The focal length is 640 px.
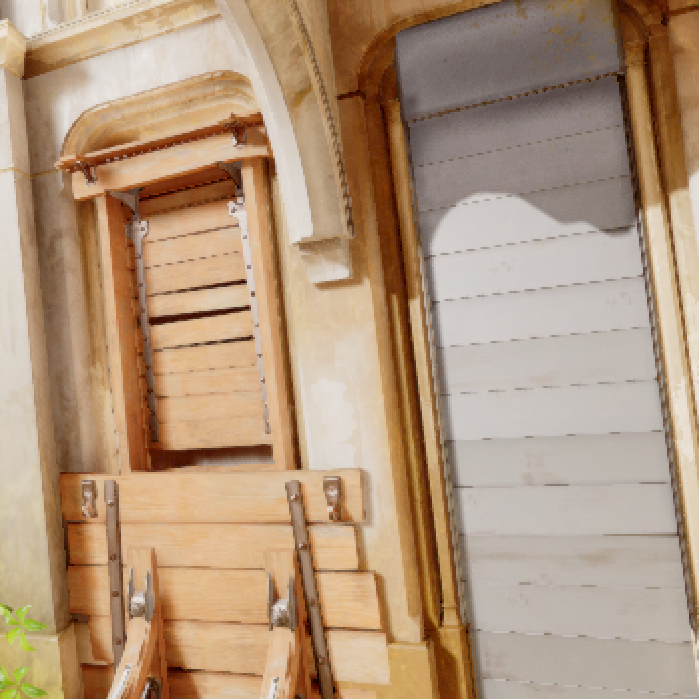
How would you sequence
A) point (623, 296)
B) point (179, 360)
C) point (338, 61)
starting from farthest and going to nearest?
point (179, 360) → point (338, 61) → point (623, 296)

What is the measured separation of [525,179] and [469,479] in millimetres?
1770

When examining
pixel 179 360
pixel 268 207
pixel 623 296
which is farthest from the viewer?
pixel 179 360

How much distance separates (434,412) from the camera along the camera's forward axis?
389 centimetres

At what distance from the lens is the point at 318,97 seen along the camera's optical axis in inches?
135

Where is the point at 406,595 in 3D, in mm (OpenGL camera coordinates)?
(323, -1415, -3845)

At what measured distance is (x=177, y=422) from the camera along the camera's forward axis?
451 centimetres

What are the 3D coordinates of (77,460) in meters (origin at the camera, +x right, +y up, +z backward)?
(-1.95, -0.78, -4.57)

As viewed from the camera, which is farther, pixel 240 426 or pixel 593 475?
pixel 240 426

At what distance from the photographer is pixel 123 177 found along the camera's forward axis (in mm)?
4256

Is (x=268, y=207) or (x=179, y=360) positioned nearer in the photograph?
(x=268, y=207)

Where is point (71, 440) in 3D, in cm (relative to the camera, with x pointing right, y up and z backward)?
(-200, -64, -458)

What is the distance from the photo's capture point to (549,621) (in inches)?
149

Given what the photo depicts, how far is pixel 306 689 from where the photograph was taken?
13.0 feet

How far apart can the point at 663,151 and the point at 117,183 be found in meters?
3.36

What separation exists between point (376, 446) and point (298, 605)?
108cm

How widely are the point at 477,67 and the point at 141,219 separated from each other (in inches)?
98.3

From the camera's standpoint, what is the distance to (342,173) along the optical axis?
3.65 m

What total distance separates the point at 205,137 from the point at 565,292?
8.07 feet

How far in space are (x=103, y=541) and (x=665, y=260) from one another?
3958 millimetres

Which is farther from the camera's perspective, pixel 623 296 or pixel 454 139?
pixel 454 139

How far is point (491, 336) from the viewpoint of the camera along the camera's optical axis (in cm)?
378

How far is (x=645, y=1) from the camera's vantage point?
10.9ft
